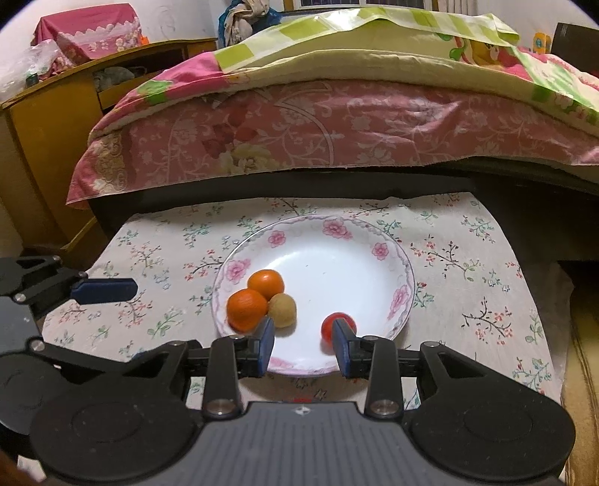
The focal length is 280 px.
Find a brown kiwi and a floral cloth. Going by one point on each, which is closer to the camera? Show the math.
Brown kiwi: pixel (282, 310), depth ≈ 22.8 cm
Floral cloth: pixel (487, 262), depth ≈ 25.9 cm
Compare the depths: 22.8 < 25.9
Closer to the camera: brown kiwi
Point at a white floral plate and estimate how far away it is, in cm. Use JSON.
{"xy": [394, 262], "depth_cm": 25.1}
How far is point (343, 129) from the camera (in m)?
0.315
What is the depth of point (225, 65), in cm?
29.4
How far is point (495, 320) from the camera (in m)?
0.212
